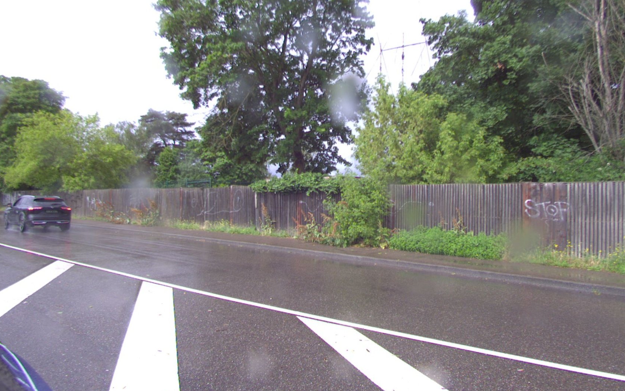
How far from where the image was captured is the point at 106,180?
32569 mm

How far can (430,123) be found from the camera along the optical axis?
13.9 m

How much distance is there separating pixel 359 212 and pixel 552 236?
5279 mm

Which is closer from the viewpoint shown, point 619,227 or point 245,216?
point 619,227

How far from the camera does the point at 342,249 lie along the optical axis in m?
11.6

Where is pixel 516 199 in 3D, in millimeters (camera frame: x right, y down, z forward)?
(5615, 96, 10085)

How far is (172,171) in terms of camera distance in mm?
69719

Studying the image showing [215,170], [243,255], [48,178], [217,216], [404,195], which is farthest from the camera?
[215,170]

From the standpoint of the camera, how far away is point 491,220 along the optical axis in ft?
34.3

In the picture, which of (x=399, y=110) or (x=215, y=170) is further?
(x=215, y=170)

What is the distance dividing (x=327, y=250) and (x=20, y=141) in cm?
3216

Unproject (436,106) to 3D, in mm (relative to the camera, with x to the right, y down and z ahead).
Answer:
(4525, -3153, 13367)

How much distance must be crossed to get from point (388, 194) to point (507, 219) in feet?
12.0

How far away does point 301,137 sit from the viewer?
2643 cm

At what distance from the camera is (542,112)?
13566 mm

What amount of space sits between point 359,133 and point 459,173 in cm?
487

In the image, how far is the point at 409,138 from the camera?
44.8ft

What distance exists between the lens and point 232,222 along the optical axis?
17.0 meters

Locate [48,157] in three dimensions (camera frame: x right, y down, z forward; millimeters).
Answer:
(-19797, -2816, 28049)

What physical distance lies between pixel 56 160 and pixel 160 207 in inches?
607

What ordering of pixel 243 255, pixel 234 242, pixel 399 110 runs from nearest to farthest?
pixel 234 242 < pixel 399 110 < pixel 243 255

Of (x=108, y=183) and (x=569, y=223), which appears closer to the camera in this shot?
(x=569, y=223)

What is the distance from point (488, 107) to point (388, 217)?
5.79 m
